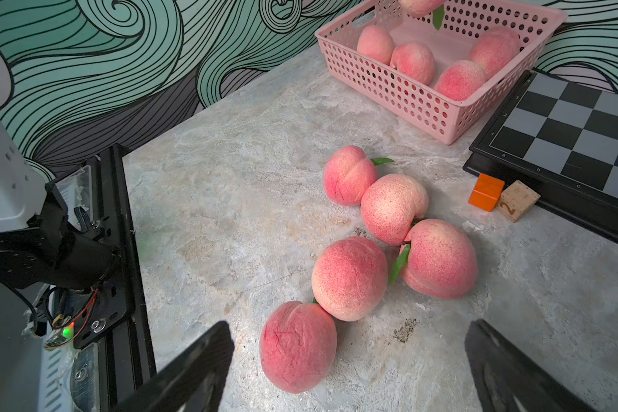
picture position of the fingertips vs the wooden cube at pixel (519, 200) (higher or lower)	Lower.
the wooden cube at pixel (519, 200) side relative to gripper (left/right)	Right.
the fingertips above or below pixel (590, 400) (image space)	Above.
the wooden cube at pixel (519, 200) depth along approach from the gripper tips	18.6 cm.
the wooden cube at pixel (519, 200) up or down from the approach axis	Down.
